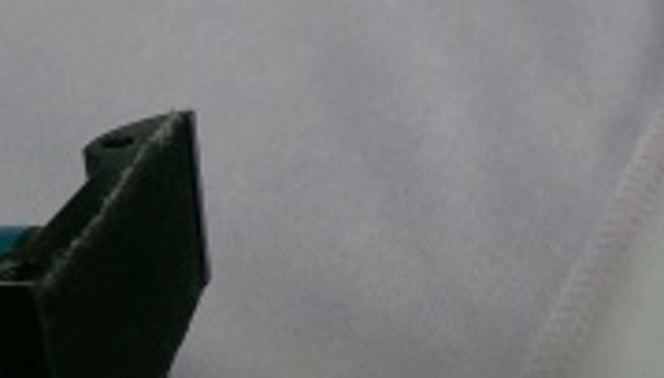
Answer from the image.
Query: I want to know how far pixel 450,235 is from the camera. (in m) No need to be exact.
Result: 0.16 metres
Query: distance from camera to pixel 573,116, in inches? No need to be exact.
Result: 7 inches
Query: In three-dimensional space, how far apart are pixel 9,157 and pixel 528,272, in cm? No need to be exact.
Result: 12 centimetres
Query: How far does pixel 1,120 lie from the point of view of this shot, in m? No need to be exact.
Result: 0.20 metres
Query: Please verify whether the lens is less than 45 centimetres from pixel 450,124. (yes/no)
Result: yes
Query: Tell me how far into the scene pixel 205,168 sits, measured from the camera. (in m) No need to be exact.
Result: 0.18 metres
